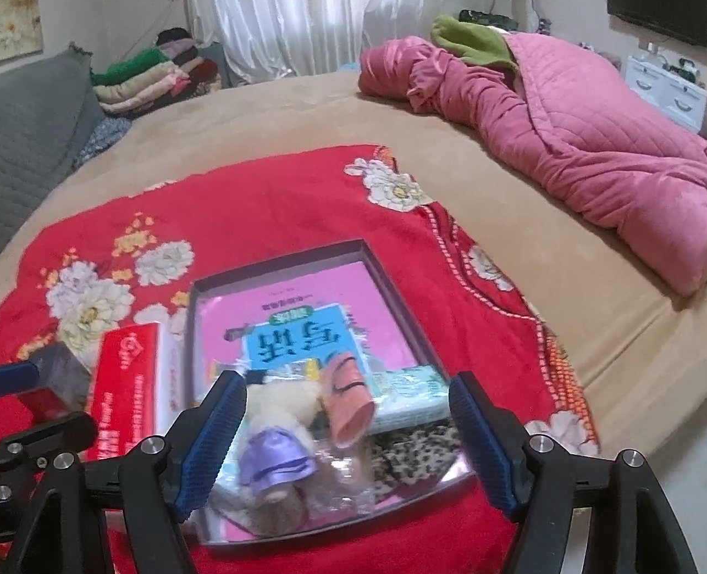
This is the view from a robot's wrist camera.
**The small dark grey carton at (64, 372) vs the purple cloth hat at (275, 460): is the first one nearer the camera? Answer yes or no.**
No.

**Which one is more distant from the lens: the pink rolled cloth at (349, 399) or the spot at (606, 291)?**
spot at (606, 291)

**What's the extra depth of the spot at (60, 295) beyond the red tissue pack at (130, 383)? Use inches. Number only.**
8.6

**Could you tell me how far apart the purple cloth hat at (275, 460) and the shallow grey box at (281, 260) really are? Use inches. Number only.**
10.7

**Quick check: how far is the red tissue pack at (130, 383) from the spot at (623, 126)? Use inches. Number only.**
34.1

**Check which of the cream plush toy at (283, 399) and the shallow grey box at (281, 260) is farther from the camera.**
shallow grey box

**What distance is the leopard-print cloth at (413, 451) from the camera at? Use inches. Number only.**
9.1

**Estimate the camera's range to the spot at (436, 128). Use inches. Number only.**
32.0

